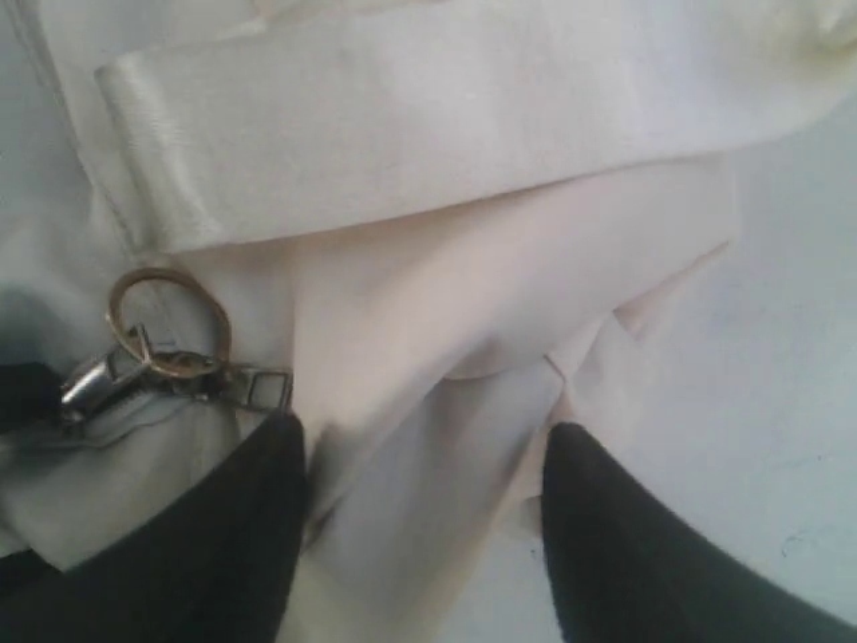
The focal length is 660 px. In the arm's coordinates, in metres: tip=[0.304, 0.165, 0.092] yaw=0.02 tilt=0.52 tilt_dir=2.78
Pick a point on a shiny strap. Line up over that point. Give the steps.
Shiny strap: pixel (403, 121)
Spot straight below the gripper: (436, 458)
Offset right in the picture ≈ -0.007 m
Offset up in the picture ≈ 0.062 m
Picture right, in the arm's axes = (cos(yaw), sin(yaw)) = (cos(0.02), sin(0.02)) = (1.000, 0.020)
Picture up, in the arm's axes = (-sin(yaw), cos(yaw)) = (-0.020, 1.000)
Move = offset right * picture right + offset up * picture up = -0.007 * (1.000, 0.020) + 0.062 * (-0.020, 1.000) = (-0.008, 0.062) m
Goal = tip + move = (0.304, 0.165) + (-0.008, 0.062) = (0.296, 0.227) m
Distance to move = sqrt((-0.008)^2 + 0.062^2) = 0.063 m
Lined up before the move (within 0.02 m)? 0.063 >= 0.02, so no
